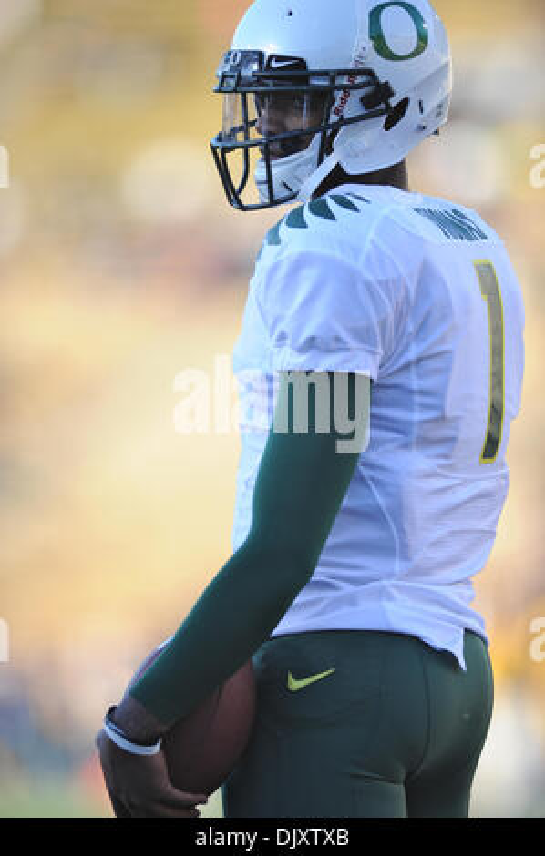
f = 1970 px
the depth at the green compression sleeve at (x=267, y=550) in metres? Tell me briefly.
About 2.33 metres.
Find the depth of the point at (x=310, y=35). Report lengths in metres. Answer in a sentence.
That's 2.69 metres.
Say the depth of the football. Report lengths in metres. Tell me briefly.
Maybe 2.43 metres.
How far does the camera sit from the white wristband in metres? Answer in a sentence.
The depth is 2.37 metres.
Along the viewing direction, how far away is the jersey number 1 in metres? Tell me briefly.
About 2.55 metres from the camera.
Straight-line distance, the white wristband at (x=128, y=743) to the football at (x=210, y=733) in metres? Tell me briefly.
Just about 0.11 metres.
